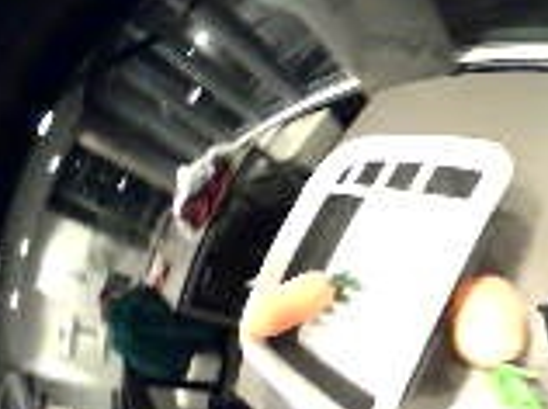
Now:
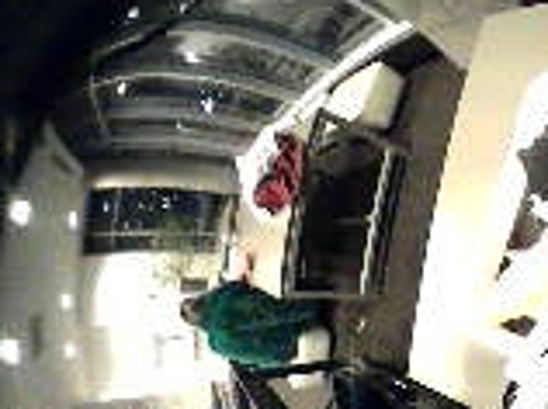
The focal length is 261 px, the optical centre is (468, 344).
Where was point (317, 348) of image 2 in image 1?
[208, 369]
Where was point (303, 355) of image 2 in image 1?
[193, 373]
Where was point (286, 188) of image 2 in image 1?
[206, 210]
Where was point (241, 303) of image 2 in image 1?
[149, 309]
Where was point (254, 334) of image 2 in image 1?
[153, 342]
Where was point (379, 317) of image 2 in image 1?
hidden
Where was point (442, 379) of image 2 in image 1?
[254, 396]
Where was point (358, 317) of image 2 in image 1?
hidden
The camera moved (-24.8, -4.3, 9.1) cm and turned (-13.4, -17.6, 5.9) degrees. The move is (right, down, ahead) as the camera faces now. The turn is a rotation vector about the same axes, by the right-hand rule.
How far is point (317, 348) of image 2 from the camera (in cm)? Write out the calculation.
Same point in image 1: (208, 369)
Lens distortion: too large to triangulate
Depth ≈ 183.0 cm
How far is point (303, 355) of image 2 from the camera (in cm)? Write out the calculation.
Same point in image 1: (193, 373)
Lens distortion: too large to triangulate
Depth ≈ 173.0 cm
